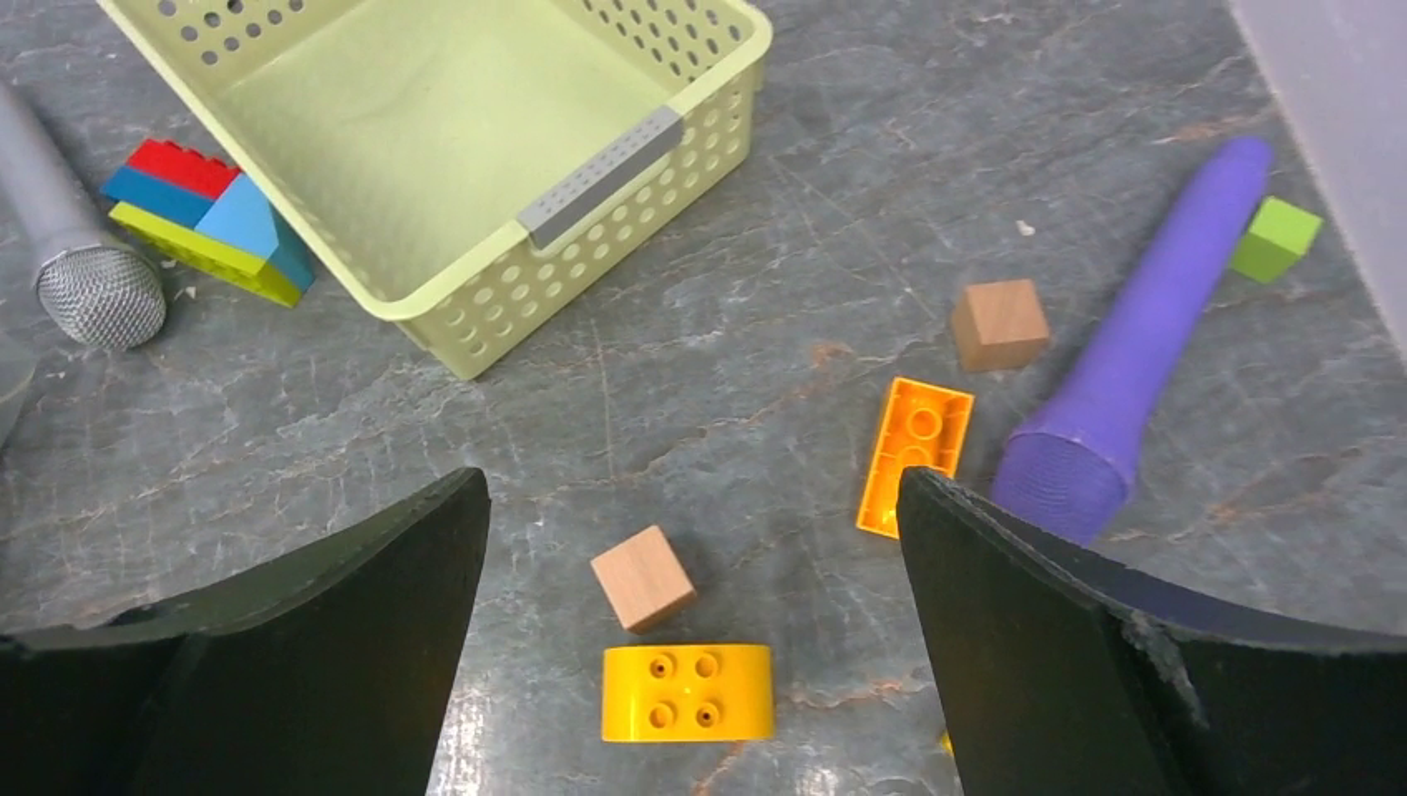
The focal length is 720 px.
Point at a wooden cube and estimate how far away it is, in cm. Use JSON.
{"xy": [642, 577], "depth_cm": 27.5}
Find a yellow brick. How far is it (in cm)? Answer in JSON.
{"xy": [687, 692], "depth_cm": 25.1}
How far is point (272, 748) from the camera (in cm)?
7.4
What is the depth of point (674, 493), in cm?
31.8
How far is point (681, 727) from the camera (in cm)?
24.8
